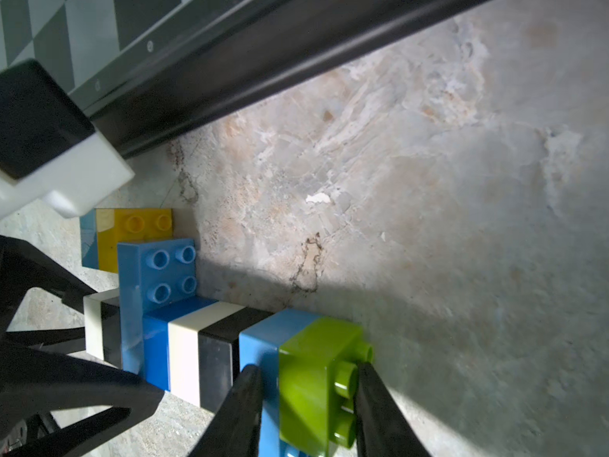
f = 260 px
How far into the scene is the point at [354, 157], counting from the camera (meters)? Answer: 0.11 m
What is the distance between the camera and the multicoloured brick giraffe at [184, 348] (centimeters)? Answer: 11 cm
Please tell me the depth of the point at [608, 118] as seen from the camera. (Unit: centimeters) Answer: 7 cm
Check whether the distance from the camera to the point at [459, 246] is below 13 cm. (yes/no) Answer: Yes
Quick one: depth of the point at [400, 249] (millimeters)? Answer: 101 mm
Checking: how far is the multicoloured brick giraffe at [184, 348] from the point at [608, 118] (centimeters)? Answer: 16 cm
